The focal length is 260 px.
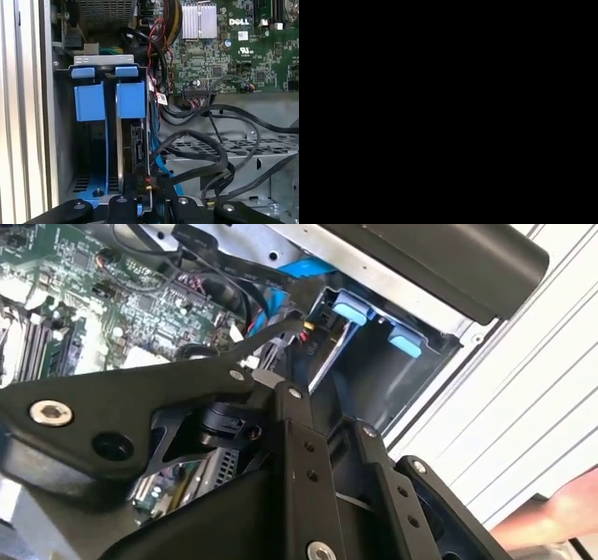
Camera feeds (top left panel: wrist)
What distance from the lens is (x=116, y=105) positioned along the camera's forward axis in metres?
0.200

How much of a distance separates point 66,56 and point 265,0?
26.2cm

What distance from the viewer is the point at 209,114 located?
34.8 centimetres

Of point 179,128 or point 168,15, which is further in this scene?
point 179,128

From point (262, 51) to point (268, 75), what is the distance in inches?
1.31

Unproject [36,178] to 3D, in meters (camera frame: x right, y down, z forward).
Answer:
(-0.145, 0.086, 0.326)

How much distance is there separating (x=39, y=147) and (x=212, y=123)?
227mm

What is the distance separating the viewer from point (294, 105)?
14.87 inches

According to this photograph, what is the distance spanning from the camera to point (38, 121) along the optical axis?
327 mm

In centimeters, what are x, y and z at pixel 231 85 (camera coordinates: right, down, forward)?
(10.7, -3.4, 35.2)

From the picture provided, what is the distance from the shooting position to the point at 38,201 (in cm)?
32.7

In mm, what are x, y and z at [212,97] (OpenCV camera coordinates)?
(84, -19, 361)

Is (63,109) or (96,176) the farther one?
(96,176)

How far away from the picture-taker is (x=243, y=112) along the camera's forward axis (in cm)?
36.3

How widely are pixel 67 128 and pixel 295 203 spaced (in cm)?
21.0

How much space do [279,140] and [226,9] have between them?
0.177m

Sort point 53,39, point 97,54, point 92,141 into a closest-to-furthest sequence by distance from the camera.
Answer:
point 53,39 < point 97,54 < point 92,141

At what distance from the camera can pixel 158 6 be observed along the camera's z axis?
0.325 meters

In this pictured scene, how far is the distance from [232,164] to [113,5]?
0.627 feet

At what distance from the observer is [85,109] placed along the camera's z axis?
0.618 feet

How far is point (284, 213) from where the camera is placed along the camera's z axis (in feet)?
0.817

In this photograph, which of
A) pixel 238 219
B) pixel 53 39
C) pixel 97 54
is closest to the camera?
pixel 238 219

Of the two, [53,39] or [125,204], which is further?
[53,39]
